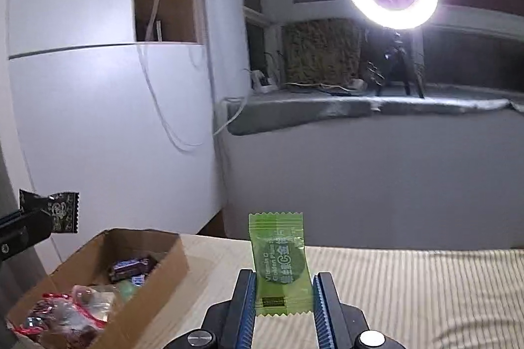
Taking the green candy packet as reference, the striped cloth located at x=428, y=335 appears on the right side in the photo.
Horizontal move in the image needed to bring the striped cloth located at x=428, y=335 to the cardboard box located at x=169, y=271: left.
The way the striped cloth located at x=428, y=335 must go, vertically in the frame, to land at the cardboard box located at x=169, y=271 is up.
